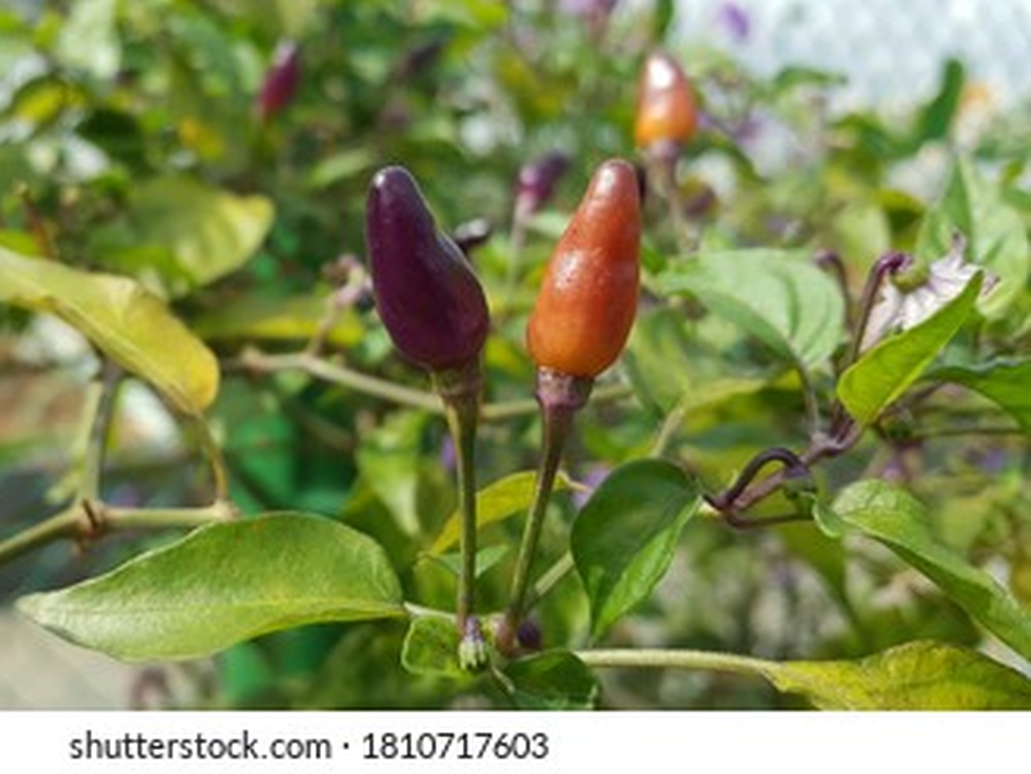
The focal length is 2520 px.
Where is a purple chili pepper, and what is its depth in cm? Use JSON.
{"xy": [421, 277], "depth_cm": 27.7}
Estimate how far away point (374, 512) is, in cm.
41.0
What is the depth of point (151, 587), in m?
0.29
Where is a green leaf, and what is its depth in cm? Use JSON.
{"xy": [227, 590], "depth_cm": 28.7}
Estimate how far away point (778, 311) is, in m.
0.34
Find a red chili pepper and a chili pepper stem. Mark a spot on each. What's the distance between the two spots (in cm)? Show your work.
Red chili pepper: at (590, 280), depth ≈ 27.8 cm
Chili pepper stem: at (465, 452), depth ≈ 28.6 cm
Offset in the image plane ≈ 2.3 cm
Depth offset = 28.6 - 27.8 = 0.8 cm
Straight-line distance = sqrt(offset in the image plane^2 + depth offset^2) = sqrt(2.3^2 + 0.8^2) = 2.4 cm
